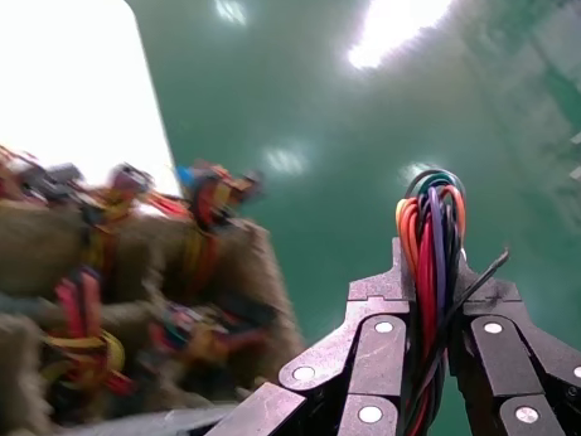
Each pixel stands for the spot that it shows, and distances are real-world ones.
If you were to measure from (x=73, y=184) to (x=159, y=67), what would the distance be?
1579mm

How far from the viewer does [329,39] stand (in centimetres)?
264.9

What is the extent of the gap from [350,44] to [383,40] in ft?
0.967

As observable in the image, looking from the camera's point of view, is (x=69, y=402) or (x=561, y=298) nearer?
(x=69, y=402)

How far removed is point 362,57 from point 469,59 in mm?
1042

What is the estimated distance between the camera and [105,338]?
429 millimetres

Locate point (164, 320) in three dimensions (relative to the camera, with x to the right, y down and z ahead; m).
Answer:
(-0.092, 0.078, 0.431)

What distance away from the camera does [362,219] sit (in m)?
2.038

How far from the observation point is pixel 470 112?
297.6 centimetres

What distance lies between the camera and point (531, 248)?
2.460 metres

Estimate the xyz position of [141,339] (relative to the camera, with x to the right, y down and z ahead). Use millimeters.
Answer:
(-115, 97, 455)

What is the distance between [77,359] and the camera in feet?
1.361

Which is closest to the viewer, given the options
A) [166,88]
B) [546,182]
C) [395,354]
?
[395,354]

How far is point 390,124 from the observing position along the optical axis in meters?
2.499

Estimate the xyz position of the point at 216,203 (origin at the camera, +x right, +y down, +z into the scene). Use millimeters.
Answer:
(-60, -12, 483)

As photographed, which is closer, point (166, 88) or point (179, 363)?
point (179, 363)

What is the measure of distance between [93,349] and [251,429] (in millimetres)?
358

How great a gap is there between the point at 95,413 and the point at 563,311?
7.575 feet

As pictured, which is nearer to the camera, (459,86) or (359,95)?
(359,95)

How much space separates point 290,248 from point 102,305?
1341 mm

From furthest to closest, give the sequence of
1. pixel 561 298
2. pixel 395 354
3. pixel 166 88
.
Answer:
1. pixel 561 298
2. pixel 166 88
3. pixel 395 354

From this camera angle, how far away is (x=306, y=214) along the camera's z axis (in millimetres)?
1901

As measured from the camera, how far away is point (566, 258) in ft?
8.359
